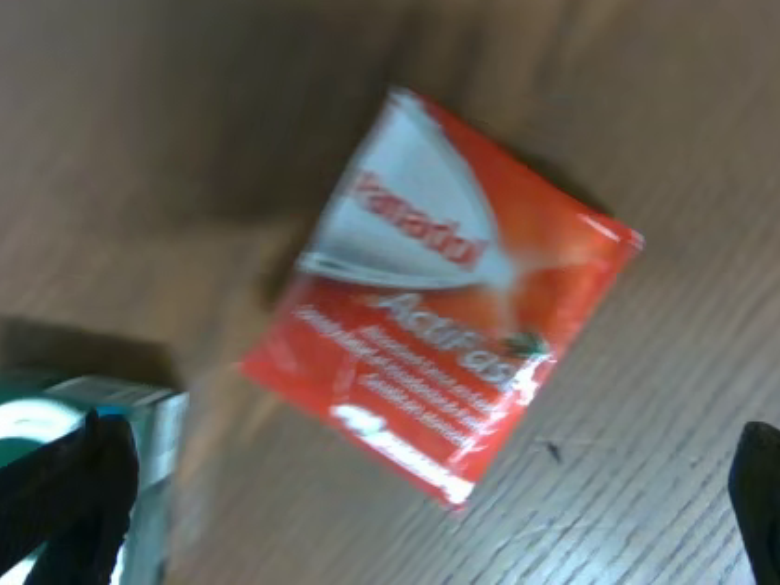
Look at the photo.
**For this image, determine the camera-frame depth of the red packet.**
14.8 centimeters from the camera.

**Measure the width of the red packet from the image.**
The red packet: about 6.8 centimeters.

